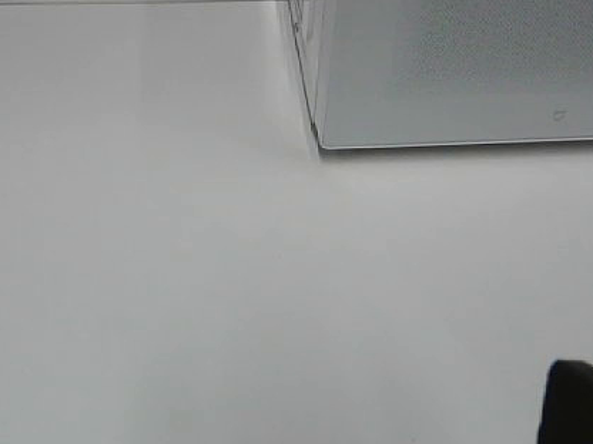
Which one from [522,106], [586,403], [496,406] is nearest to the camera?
[586,403]

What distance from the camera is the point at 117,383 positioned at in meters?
0.376

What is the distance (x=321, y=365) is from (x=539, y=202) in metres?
0.187

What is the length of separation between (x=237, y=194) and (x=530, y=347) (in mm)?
207

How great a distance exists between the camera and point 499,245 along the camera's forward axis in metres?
0.441

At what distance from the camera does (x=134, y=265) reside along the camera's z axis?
43.4cm

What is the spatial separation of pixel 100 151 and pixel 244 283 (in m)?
0.166

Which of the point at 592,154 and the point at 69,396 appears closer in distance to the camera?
the point at 69,396

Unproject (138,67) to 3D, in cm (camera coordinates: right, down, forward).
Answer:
(-13.0, -12.8, 57.8)

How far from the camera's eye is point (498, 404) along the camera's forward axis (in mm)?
370

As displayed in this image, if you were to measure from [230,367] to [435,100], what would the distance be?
22.3 cm

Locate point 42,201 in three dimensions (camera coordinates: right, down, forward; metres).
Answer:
(-0.174, -0.014, 0.474)

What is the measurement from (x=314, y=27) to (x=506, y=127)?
0.148 meters

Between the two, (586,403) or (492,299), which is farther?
(492,299)

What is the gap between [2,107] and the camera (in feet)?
1.786

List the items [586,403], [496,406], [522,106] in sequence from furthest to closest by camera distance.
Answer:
[522,106]
[496,406]
[586,403]

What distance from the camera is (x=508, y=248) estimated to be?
439 millimetres

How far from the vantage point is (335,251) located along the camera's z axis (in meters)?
0.442

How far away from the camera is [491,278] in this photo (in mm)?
419

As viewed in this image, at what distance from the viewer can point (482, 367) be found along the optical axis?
1.261ft

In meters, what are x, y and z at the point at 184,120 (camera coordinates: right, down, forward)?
(-0.085, -0.077, 0.531)

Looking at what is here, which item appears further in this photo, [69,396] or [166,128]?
[166,128]

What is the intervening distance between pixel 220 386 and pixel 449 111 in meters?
0.239
